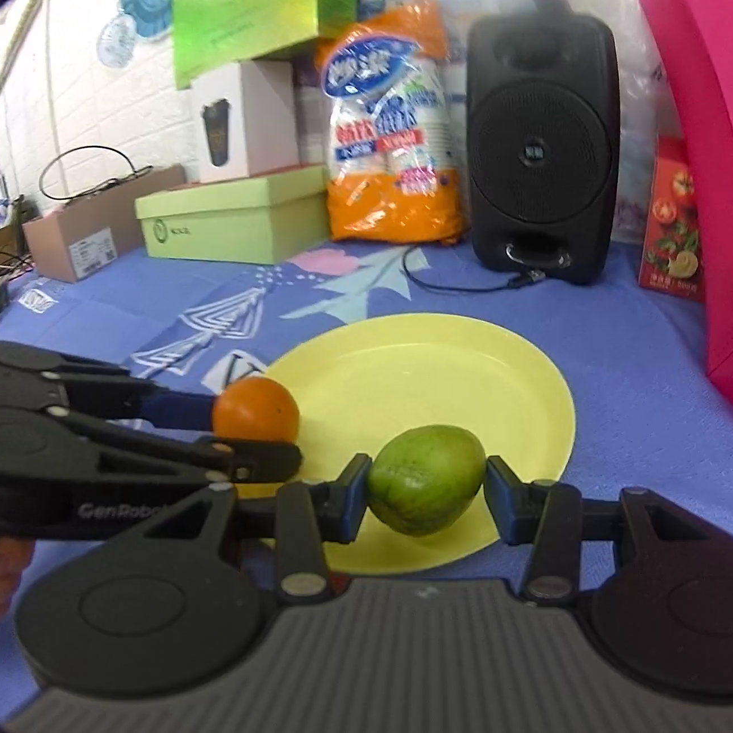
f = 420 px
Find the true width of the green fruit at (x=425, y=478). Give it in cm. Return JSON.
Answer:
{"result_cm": 3.2}
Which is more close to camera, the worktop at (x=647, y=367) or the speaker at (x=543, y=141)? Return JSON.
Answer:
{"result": "worktop"}
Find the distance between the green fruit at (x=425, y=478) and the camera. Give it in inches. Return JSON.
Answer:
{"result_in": 4.6}
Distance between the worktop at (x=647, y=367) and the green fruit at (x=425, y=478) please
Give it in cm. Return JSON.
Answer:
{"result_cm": 18.9}
